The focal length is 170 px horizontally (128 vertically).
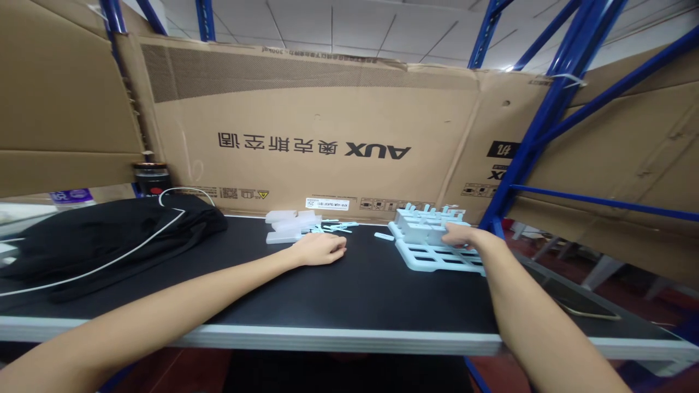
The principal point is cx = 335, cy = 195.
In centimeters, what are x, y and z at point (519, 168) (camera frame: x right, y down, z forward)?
(56.1, -11.0, 52.8)

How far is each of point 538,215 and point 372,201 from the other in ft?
1.647

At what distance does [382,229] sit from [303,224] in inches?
10.56

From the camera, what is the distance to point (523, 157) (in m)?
0.515

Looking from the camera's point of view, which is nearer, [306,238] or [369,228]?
[306,238]

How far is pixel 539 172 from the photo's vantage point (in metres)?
0.518

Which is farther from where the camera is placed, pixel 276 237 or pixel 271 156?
pixel 271 156

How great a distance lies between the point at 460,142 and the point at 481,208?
0.315 metres

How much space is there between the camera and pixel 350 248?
1.432 ft

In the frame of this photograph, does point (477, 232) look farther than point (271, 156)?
No

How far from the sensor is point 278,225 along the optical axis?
0.486m

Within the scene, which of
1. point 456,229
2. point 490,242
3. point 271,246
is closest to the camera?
point 490,242

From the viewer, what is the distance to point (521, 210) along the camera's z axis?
1.856 ft

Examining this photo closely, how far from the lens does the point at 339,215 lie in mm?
602

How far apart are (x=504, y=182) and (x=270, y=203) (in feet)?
2.514

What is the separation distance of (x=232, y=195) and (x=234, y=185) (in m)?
0.047

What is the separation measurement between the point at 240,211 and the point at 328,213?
0.302m

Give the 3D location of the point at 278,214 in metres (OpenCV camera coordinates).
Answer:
(-0.176, 0.077, 0.558)

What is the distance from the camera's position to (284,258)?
323 millimetres

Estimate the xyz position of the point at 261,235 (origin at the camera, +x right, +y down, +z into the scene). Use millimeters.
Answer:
(-223, 160, 535)

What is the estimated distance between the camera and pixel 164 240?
36.8 cm

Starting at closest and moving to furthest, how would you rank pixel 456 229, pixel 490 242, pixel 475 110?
pixel 490 242 < pixel 456 229 < pixel 475 110

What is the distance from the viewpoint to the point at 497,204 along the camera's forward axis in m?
0.587
